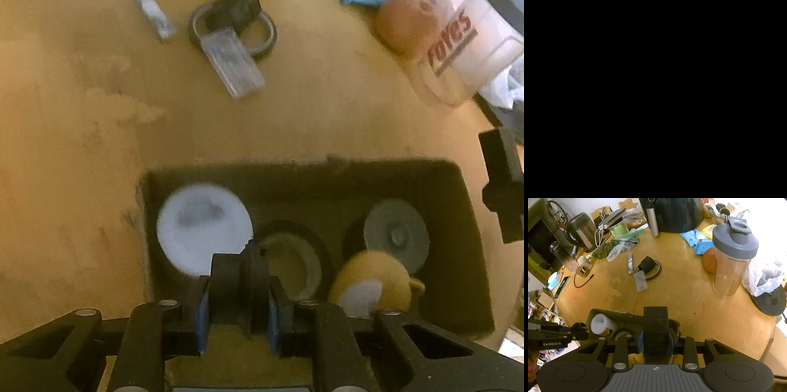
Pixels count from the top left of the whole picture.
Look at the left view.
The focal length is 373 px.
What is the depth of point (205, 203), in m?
0.21
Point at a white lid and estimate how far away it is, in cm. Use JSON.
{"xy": [203, 230], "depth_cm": 20.8}
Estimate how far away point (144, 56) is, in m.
0.32
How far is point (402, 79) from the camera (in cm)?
38.1
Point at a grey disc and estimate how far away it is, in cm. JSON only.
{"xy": [395, 238], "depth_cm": 25.4}
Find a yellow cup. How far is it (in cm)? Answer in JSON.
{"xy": [372, 283], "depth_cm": 21.2}
